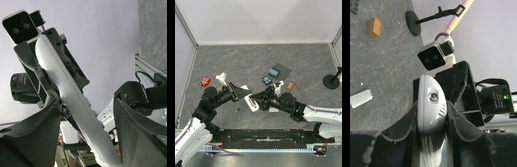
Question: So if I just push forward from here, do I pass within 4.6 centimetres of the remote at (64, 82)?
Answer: yes

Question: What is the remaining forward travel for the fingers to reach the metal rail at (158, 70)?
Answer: approx. 24.9 centimetres

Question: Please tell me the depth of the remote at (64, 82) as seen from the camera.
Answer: approx. 13.3 centimetres

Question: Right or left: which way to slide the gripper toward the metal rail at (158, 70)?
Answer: right

